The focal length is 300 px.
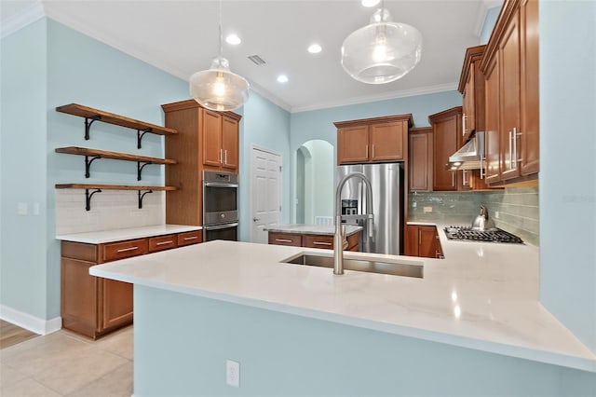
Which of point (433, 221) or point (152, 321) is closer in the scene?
point (152, 321)

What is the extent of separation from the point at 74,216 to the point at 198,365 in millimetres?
2361

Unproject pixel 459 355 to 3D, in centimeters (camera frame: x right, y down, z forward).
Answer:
(54, 53, 101)

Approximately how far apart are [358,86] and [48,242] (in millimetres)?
4461

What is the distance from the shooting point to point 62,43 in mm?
2859

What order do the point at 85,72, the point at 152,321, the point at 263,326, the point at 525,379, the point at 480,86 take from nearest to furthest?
1. the point at 525,379
2. the point at 263,326
3. the point at 152,321
4. the point at 480,86
5. the point at 85,72

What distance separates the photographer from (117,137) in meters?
3.34

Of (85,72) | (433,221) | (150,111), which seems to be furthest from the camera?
(433,221)

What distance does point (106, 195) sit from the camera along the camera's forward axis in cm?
323

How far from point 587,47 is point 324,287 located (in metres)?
1.07

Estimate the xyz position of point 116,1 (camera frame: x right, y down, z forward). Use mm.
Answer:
(-1638, -1781, 2705)

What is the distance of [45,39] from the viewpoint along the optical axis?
9.00ft

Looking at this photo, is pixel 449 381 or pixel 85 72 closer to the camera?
pixel 449 381

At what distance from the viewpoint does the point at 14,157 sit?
3.01 m

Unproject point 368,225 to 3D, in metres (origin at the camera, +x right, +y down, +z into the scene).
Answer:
(1.00, 0.39, 4.24)

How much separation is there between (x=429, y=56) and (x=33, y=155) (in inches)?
179

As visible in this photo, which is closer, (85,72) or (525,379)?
(525,379)

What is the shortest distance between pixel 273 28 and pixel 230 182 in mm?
2002

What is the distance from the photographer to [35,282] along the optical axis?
9.31ft

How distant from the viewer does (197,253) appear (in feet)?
6.19

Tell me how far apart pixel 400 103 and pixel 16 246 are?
217 inches

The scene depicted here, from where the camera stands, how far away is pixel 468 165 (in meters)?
2.72

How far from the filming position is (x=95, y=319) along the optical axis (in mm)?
2588
